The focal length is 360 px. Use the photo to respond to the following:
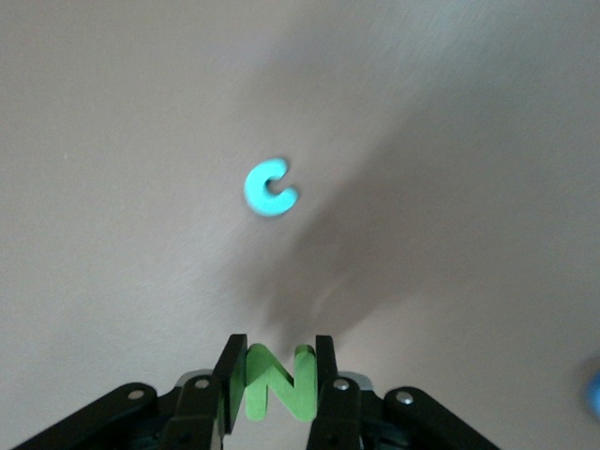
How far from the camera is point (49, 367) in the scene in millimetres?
192

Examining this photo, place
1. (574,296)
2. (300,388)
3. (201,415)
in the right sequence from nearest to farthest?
(201,415), (300,388), (574,296)

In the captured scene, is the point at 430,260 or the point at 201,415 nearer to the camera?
the point at 201,415

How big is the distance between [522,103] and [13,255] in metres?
0.256

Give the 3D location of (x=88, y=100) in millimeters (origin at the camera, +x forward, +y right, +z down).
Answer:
(170, -101, -61)

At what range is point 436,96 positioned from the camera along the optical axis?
162mm

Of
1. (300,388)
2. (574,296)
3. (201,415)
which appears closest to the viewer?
(201,415)

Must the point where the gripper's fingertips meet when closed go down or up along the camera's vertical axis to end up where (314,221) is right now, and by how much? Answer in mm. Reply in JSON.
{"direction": "up", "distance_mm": 66}

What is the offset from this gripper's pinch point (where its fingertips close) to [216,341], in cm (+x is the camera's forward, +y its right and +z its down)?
(2.1, -3.4, -0.5)

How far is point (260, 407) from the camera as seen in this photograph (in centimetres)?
15.7

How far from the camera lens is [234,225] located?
17.5cm

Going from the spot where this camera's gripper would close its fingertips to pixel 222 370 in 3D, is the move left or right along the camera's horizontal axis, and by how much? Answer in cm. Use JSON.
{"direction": "left", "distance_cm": 1.8}

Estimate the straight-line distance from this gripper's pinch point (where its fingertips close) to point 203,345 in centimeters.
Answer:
4.6

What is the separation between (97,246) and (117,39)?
0.323 feet

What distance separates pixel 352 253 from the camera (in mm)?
174

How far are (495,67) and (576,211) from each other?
76 millimetres

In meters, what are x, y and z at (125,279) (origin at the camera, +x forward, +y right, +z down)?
(0.183, -0.090, 0.026)

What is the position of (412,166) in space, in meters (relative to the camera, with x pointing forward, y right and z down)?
(0.167, 0.051, -0.029)

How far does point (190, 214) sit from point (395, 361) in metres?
0.125

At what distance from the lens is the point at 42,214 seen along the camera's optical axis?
0.180 meters

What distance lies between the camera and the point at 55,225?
0.180m

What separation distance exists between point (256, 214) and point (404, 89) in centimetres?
8.8

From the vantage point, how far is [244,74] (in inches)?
6.48

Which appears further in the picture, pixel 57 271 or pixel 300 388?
pixel 57 271

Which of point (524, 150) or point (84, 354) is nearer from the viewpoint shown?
point (524, 150)

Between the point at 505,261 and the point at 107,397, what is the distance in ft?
0.560

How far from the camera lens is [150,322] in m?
0.185
